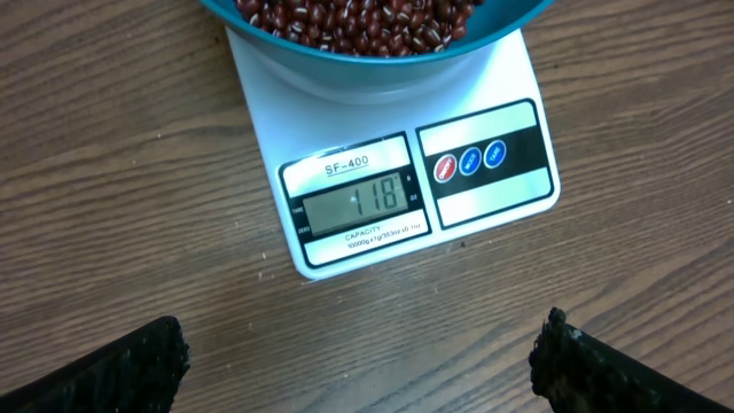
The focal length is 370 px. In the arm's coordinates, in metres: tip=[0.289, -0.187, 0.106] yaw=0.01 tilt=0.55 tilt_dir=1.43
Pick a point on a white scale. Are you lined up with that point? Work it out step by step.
White scale: at (408, 168)
Where the gripper would land: (346, 284)
Gap right in the image ≈ 0.031 m
Gap up in the image ≈ 0.063 m
Image right, in the arm's axes = (cos(yaw), sin(yaw)) = (cos(0.01), sin(0.01)) = (1.000, 0.010)
Image up, in the arm's axes = (-sin(yaw), cos(yaw)) = (-0.010, 1.000)
Move = gap right × image right + gap up × image up = 0.031 × (1.000, 0.010) + 0.063 × (-0.010, 1.000) = (0.030, 0.063) m
Target = tip + move = (0.289, -0.187) + (0.030, 0.063) = (0.319, -0.124) m
Distance to move = √(0.030² + 0.063²) = 0.070 m
Lined up (within 0.02 m)? 0.070 ≥ 0.02, so no
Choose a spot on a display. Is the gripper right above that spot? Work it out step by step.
Display: at (368, 200)
Where the gripper would land: (346, 284)
Gap right in the image ≈ 0.009 m
Gap up in the image ≈ 0.046 m
Image right, in the arm's axes = (cos(yaw), sin(yaw)) = (cos(0.01), sin(0.01)) = (1.000, 0.010)
Image up, in the arm's axes = (-sin(yaw), cos(yaw)) = (-0.010, 1.000)
Move = gap right × image right + gap up × image up = 0.009 × (1.000, 0.010) + 0.046 × (-0.010, 1.000) = (0.009, 0.046) m
Target = tip + move = (0.289, -0.187) + (0.009, 0.046) = (0.298, -0.141) m
Distance to move = √(0.009² + 0.046²) = 0.047 m
Lined up (within 0.02 m)? 0.047 ≥ 0.02, so no
